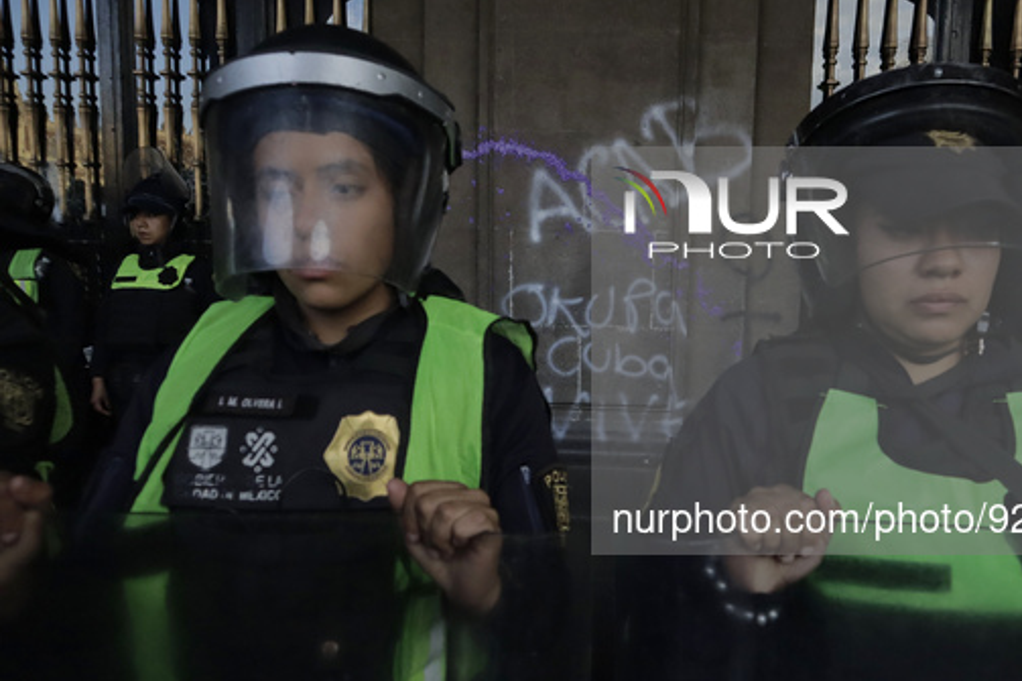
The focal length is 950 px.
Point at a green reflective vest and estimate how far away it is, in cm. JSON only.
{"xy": [423, 460], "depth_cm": 106.5}
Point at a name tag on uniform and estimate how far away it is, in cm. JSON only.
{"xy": [250, 405], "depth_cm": 107.8}
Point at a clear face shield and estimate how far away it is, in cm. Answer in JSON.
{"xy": [931, 216], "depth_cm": 84.6}
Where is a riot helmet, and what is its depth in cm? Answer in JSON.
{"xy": [931, 177], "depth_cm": 87.6}
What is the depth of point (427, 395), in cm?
110.1
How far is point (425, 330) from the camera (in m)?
1.174
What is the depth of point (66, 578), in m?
0.761
